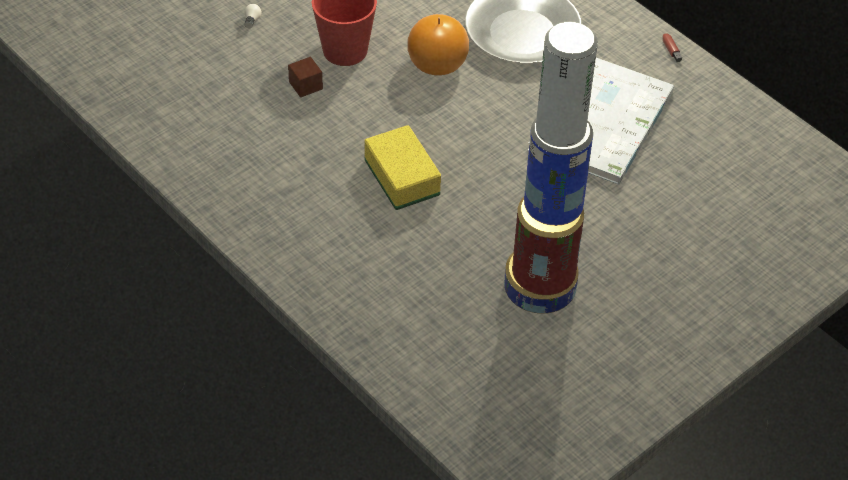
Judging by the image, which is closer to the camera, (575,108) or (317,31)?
(575,108)

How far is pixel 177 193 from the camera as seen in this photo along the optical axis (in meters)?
2.084

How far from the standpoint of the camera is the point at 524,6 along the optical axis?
230.8 cm

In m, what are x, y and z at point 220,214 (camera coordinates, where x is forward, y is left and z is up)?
(2.064, 0.246, 0.031)

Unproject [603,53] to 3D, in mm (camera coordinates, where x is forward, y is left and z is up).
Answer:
(2260, -238, 247)

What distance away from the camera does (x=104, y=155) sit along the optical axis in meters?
3.197

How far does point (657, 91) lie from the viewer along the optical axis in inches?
86.44

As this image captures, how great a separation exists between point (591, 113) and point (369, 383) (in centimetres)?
49.6

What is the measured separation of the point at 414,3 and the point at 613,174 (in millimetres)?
406

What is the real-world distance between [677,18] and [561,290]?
3.360ft

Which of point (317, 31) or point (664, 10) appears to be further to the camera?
point (664, 10)

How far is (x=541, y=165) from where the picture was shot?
5.914 feet

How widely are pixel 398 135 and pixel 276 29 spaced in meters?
0.285

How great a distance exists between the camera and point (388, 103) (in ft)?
7.190

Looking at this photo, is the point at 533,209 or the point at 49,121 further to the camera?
the point at 49,121

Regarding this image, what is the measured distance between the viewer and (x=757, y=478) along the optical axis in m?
2.765

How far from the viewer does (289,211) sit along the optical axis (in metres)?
2.069

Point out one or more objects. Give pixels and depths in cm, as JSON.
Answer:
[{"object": "can", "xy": [545, 253], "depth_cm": 188.6}]
